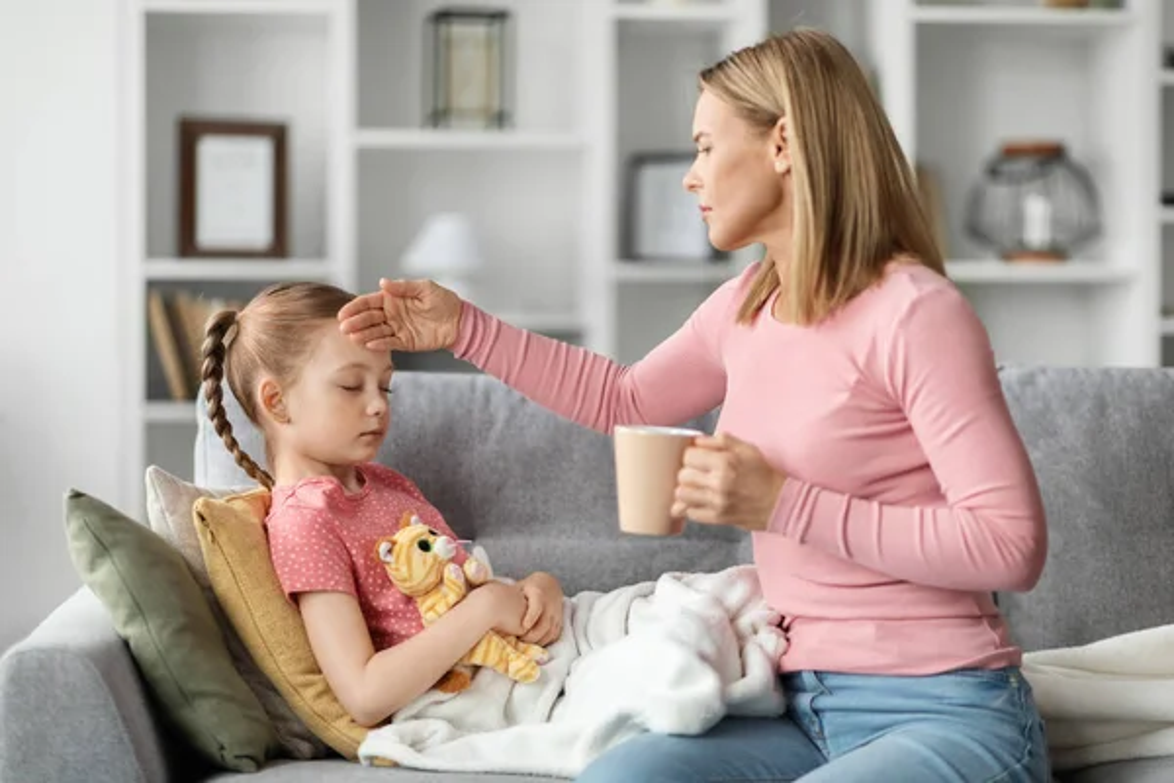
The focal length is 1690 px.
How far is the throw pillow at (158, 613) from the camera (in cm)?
192.2
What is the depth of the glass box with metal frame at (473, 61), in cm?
429.3
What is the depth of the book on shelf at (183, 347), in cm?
406.6
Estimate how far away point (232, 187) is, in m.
4.16
